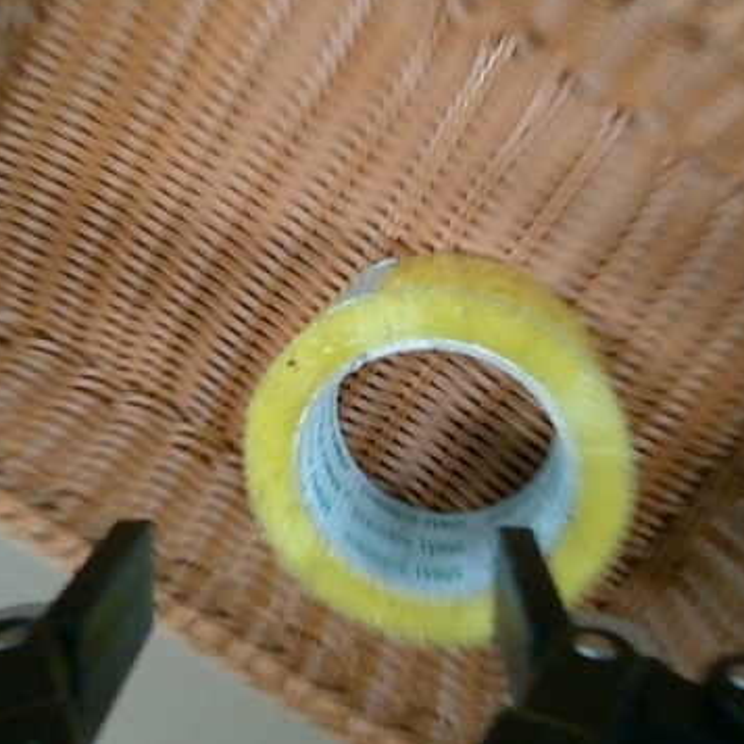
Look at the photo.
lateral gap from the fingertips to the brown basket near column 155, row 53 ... left by 0.063 m
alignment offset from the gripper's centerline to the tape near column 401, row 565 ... right by 0.019 m, then down by 0.036 m
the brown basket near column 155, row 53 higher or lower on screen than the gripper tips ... higher
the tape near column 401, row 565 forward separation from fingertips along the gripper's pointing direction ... 0.089 m
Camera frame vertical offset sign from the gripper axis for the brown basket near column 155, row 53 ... up
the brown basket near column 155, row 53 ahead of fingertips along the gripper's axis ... 0.118 m
